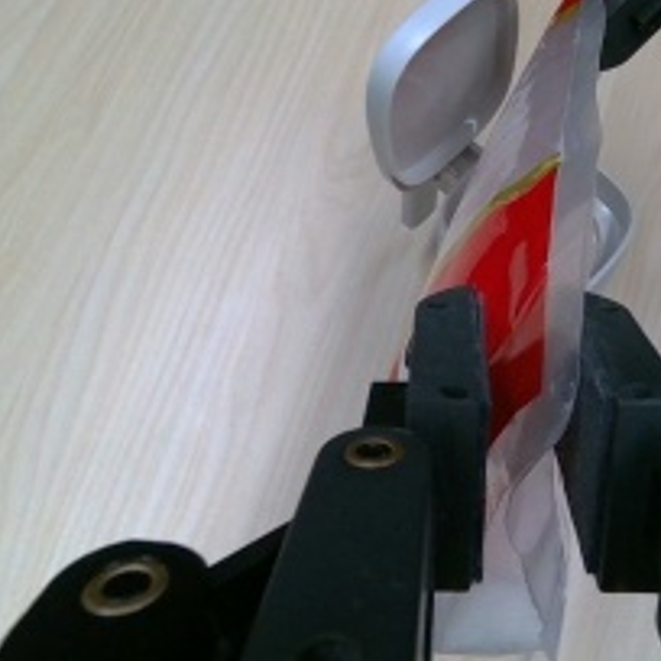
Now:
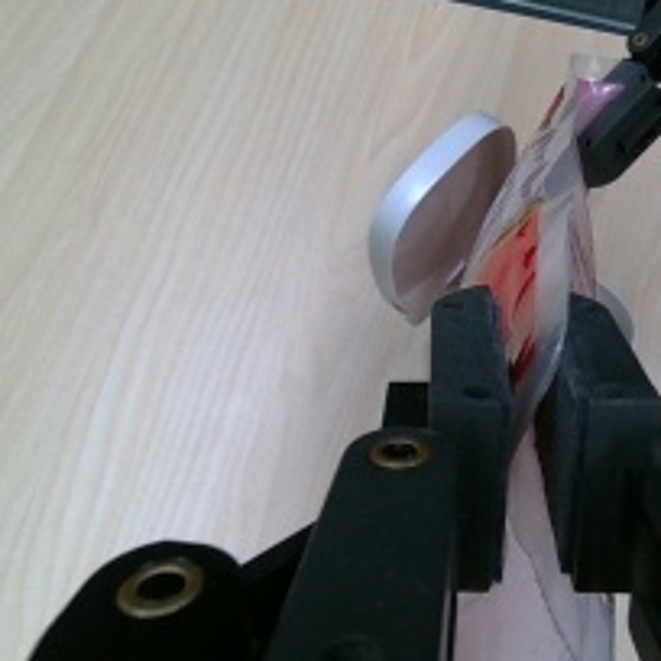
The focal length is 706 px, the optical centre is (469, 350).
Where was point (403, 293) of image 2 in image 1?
[405, 166]
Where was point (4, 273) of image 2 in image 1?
[0, 169]
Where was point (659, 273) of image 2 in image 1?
[658, 194]
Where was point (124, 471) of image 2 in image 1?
[114, 364]
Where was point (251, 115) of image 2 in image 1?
[254, 26]
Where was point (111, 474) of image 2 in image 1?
[101, 367]
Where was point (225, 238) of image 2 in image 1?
[223, 143]
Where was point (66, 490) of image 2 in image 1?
[55, 381]
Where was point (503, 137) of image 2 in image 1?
out of view
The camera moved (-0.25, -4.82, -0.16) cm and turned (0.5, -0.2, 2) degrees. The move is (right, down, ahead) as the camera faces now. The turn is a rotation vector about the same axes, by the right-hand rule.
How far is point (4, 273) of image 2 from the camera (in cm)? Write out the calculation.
Match in image 1: (0, 169)
Lens distortion: small
With the camera's turn undone = (0, 169) rotated by (-0.5, 0.2, -2) degrees = (-1, 192)
Shift in y = 192 - 273 = -81 px
Pixels from centre = 192 - 350 = -158 px
Depth = (focal length * move down - pixels from centre * move ahead) / shift = (706 * (-4.82) - (-158) * (-0.16)) / (-81) = (-3402.92 - 25.28) / (-81) = -3428.2 / (-81) = 42.3 cm
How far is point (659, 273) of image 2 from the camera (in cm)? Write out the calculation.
Match in image 1: (658, 194)
Lens distortion: small
With the camera's turn undone = (658, 194) rotated by (-0.5, 0.2, -2) degrees = (655, 194)
Shift in y = 194 - 273 = -79 px
Pixels from centre = 194 - 350 = -156 px
Depth = (focal length * move down - pixels from centre * move ahead) / shift = (706 * (-4.82) - (-156) * (-0.16)) / (-79) = (-3402.92 - 24.96) / (-79) = -3427.88 / (-79) = 43.4 cm
